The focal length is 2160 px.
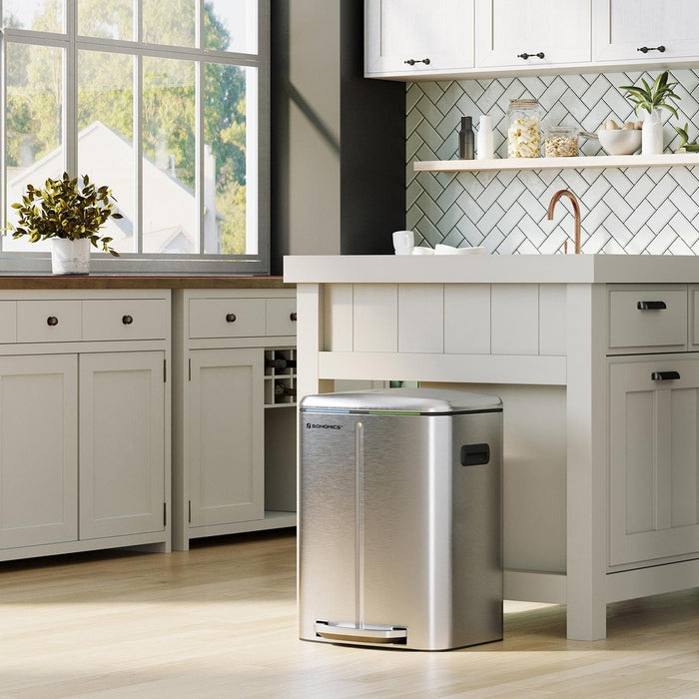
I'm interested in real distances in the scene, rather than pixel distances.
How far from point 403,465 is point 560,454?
0.50 meters

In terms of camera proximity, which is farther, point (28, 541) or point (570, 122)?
point (570, 122)

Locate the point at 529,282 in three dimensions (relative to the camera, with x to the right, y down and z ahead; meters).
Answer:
(0.42, -0.16, 4.97)

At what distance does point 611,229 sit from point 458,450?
334 centimetres

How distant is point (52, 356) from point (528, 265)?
2.06 metres

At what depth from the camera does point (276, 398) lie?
25.1ft

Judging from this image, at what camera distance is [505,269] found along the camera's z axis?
5.02m

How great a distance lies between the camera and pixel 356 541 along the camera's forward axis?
15.8 feet

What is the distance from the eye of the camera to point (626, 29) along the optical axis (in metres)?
7.46

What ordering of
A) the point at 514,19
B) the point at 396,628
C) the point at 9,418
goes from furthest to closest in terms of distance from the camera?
the point at 514,19 → the point at 9,418 → the point at 396,628

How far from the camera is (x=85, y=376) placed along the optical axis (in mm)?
6671

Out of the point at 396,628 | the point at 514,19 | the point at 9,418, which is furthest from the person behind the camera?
the point at 514,19

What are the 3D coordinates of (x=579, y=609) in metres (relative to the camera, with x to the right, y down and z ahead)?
(0.53, 0.60, 4.93)

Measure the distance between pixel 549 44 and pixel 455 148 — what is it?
2.99 ft

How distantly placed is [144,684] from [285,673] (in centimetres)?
31

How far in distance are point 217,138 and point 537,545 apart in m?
3.64

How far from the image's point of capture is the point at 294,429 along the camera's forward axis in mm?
7918

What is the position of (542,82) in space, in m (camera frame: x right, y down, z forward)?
(0.73, -1.02, 8.20)

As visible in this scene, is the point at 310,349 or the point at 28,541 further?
the point at 28,541

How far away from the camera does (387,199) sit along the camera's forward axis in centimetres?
852

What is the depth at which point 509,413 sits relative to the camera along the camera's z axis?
5.19m

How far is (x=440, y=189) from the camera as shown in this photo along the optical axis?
8.59 metres

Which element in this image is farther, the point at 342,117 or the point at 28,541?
the point at 342,117
